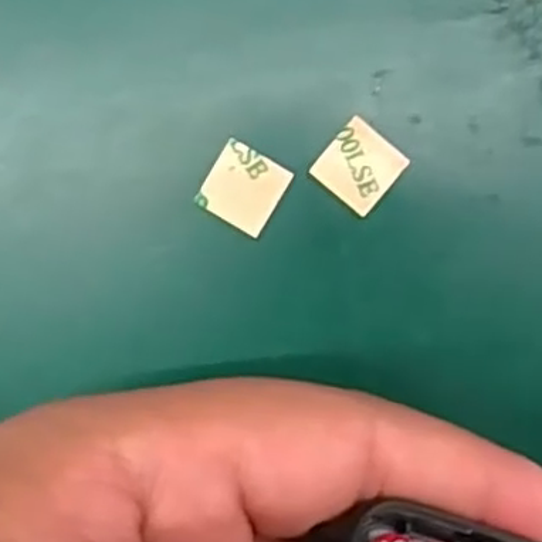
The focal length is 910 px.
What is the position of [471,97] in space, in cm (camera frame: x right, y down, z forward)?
(4.2, -3.6, 18.8)

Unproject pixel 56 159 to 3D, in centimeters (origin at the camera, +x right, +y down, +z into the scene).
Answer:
(-4.4, -2.3, 18.7)

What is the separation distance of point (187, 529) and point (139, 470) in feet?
0.035

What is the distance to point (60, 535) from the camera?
113mm

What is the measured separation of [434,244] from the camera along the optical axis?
19.0cm

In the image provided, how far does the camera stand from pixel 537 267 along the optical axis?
192 mm

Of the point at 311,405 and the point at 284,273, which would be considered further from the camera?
the point at 284,273

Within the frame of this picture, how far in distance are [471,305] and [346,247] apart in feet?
0.096

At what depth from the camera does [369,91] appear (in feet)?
0.617

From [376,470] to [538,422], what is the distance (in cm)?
6.9

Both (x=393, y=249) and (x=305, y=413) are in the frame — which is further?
(x=393, y=249)

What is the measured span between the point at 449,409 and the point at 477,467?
0.050 m

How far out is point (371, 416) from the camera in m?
0.139

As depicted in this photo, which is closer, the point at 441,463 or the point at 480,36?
the point at 441,463

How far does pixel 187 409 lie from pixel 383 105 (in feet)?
0.286

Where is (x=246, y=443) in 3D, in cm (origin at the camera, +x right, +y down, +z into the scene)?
(-0.3, 2.4, 12.9)

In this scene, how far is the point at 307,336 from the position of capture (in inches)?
7.56

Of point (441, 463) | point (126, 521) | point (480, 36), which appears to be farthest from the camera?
point (480, 36)

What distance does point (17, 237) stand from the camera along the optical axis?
18.8 centimetres

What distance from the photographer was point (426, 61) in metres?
0.188

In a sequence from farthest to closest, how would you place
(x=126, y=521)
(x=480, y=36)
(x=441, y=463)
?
(x=480, y=36) > (x=441, y=463) > (x=126, y=521)

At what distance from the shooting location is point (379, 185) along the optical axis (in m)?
0.189
